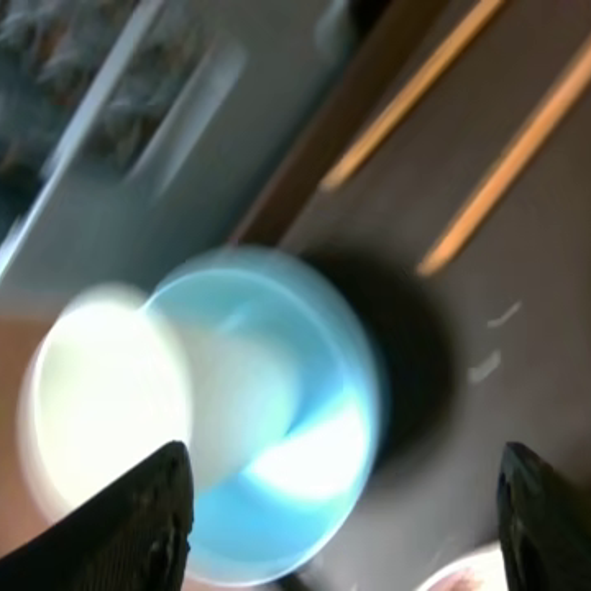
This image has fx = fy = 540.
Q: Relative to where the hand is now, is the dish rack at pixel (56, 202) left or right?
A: Left
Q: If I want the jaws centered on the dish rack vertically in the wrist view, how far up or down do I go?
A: 23 mm up
